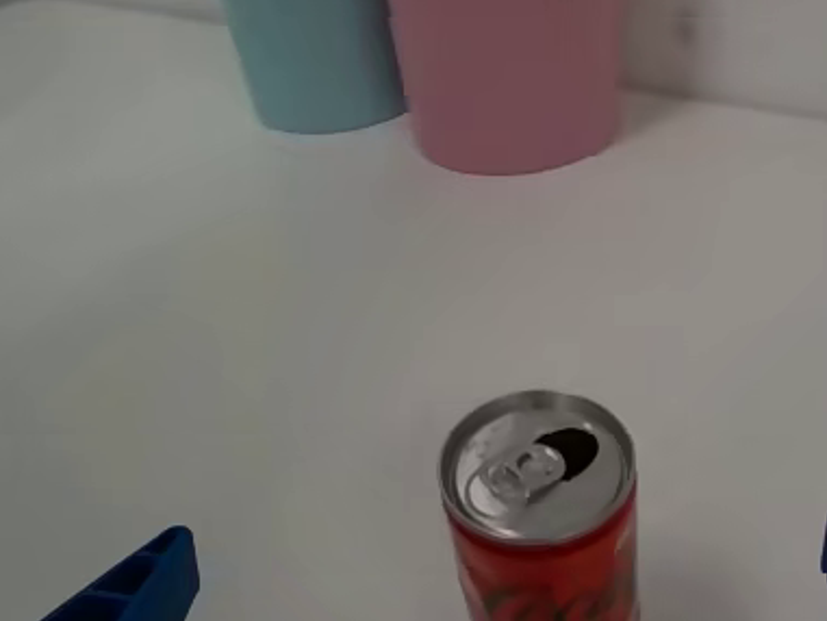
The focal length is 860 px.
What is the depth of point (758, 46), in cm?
58.6
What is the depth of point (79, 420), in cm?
41.2
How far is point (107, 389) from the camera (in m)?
0.43
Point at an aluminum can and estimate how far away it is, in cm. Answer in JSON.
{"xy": [541, 561], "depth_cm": 21.0}
